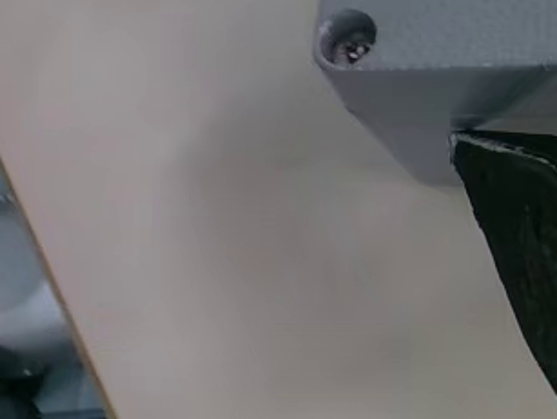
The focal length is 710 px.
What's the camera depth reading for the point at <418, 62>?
~0.094 metres
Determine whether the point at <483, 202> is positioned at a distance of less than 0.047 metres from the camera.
no
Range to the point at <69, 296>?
~0.177 metres
